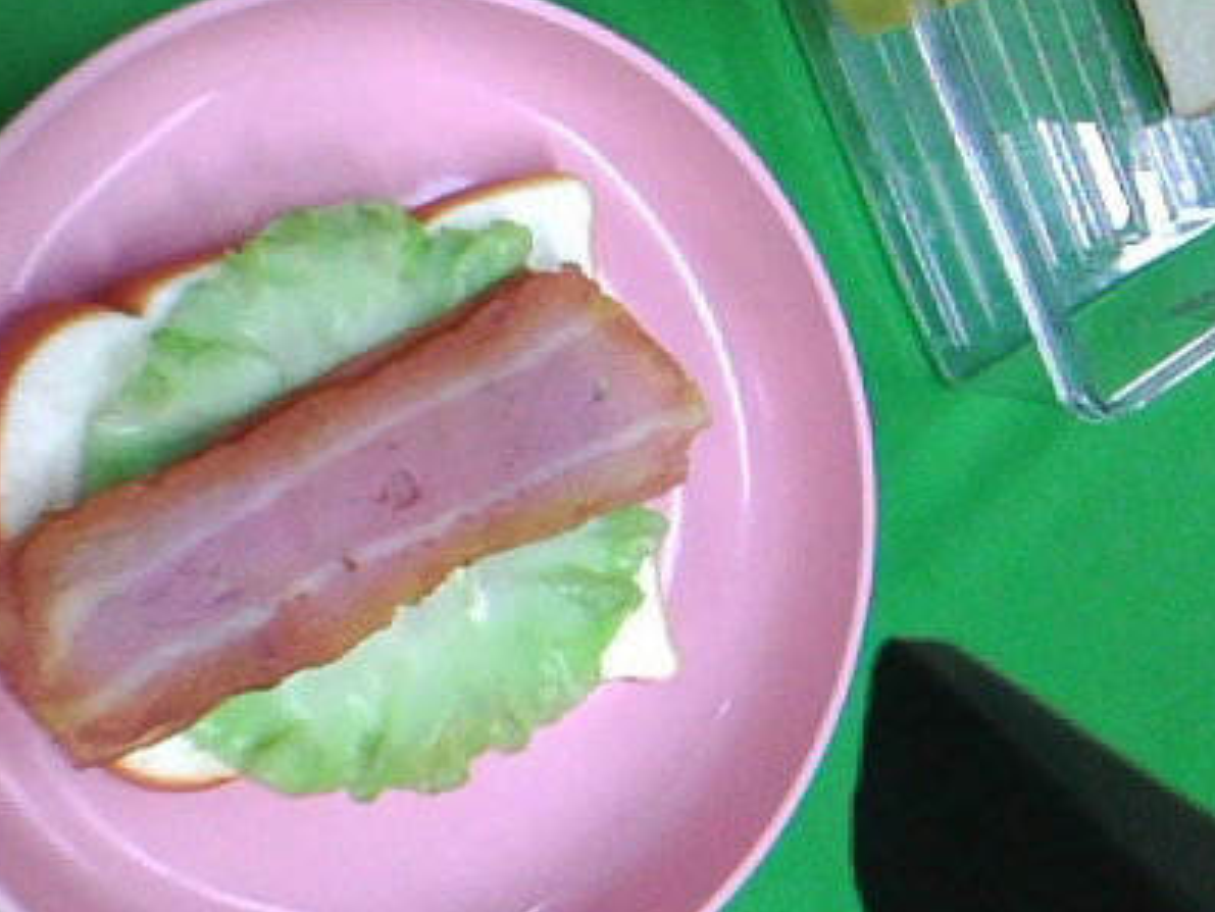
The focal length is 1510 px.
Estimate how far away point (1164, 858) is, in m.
0.085
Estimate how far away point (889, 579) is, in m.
0.369
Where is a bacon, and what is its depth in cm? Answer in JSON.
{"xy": [530, 411], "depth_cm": 29.4}
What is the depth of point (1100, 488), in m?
0.393
